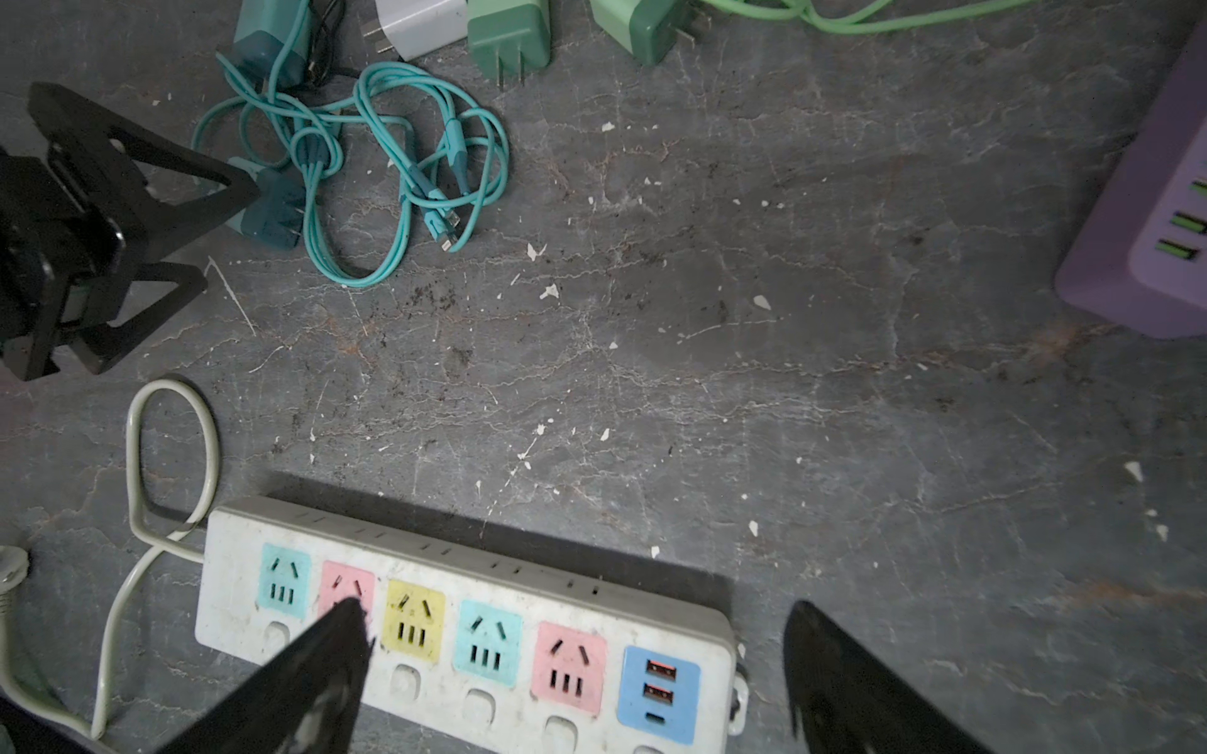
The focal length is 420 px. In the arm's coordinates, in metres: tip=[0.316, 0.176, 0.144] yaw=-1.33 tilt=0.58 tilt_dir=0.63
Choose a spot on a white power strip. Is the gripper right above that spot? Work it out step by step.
White power strip: pixel (228, 588)
Going straight down, the gripper lands at: (636, 495)
Error right in the image: about -0.235 m
Error up in the image: about -0.054 m
Image right, in the arm's axes = (cos(yaw), sin(yaw)) = (cos(-1.33), sin(-1.33)) = (0.238, -0.971)
Image up, in the arm's axes = (-sin(yaw), cos(yaw)) = (0.971, 0.238)
Move = error right * image right + error up * image up = -0.235 * (0.238, -0.971) + (-0.054) * (0.971, 0.238) = (-0.108, 0.215) m
Goal = tip + move = (0.316, 0.176) + (-0.108, 0.215) = (0.208, 0.391) m
Distance to move = sqrt((-0.108)^2 + 0.215^2) = 0.241 m
Lined up (within 0.02 m)? 0.241 >= 0.02, so no
